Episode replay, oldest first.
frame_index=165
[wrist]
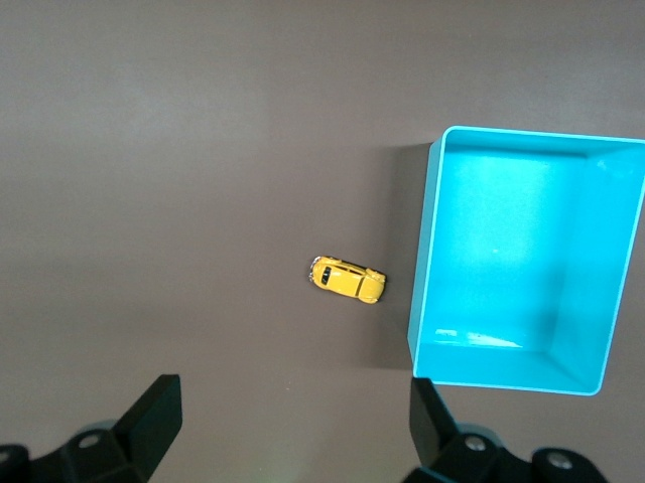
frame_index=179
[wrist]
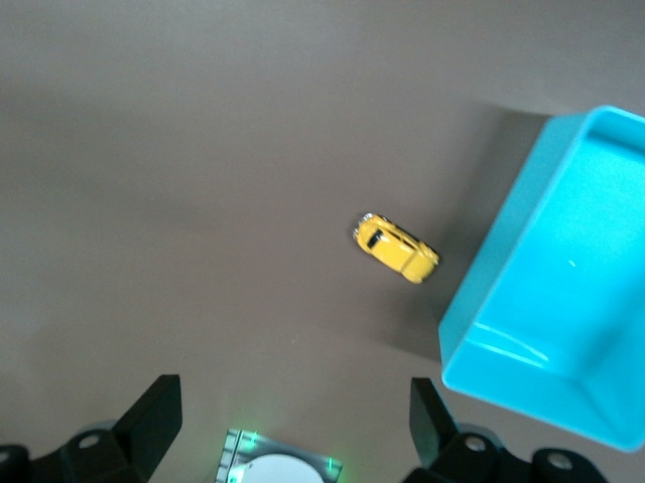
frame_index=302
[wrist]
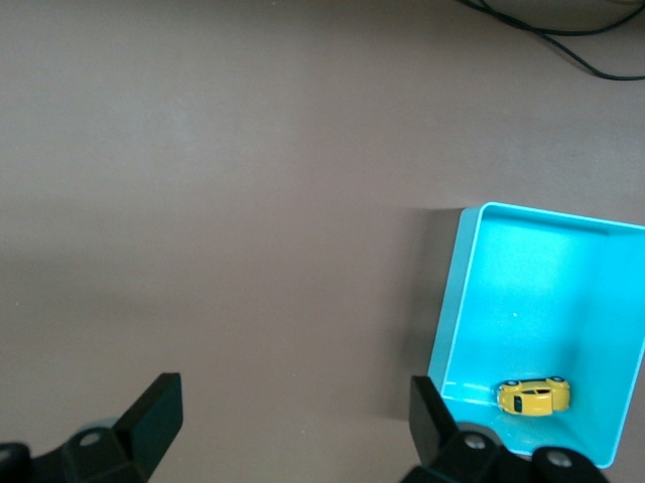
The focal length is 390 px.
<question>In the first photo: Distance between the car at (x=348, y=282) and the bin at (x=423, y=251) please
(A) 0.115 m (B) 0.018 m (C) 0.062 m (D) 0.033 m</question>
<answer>A</answer>
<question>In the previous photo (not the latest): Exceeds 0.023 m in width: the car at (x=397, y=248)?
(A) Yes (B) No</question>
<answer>A</answer>
